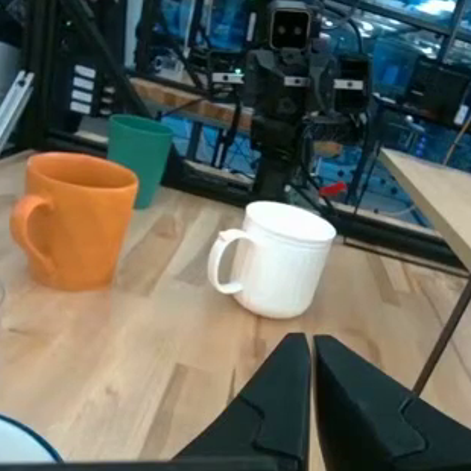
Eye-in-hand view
<question>Width across the orange mug, please.</question>
<answer>~85 millimeters</answer>
<question>i need the depth for the dark green cup</question>
<answer>~575 millimeters</answer>
<question>How far would I have to move to get from the orange mug at pixel (72, 213) to the dark green cup at pixel (140, 137) in a straight line?</question>
<answer>~226 millimeters</answer>
<question>How long is the orange mug at its longest point?</question>
<answer>~120 millimeters</answer>
<question>What's the camera depth reading for the orange mug?</question>
<answer>~378 millimeters</answer>
